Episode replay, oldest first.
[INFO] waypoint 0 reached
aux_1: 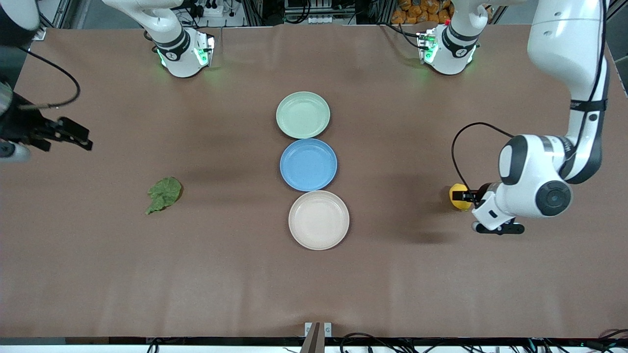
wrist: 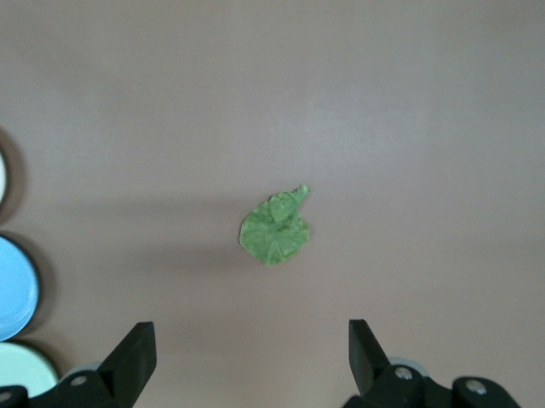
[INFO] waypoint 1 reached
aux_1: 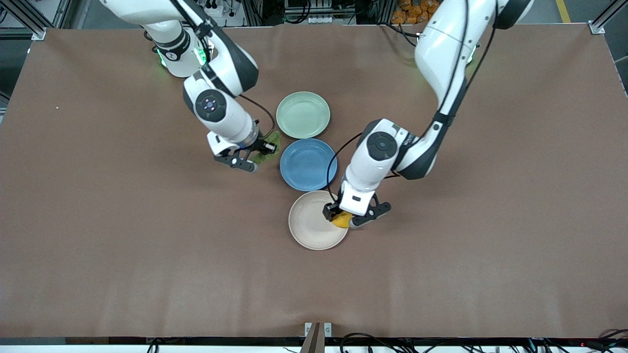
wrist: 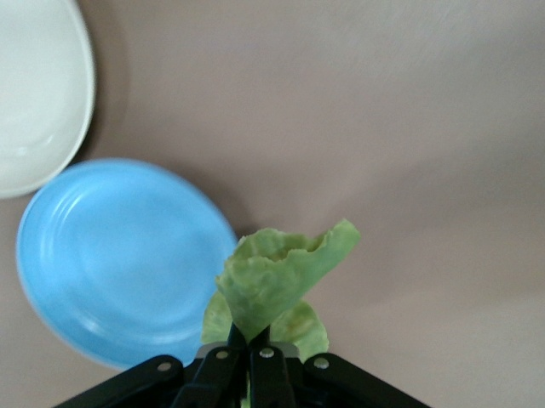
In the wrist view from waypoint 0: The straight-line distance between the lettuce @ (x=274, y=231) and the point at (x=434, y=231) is 27 cm.
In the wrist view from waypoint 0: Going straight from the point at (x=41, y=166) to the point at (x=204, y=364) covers 45 cm.
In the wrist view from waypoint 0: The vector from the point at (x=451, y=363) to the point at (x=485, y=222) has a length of 26 cm.
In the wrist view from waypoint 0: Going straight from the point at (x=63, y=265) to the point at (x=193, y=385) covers 32 cm.
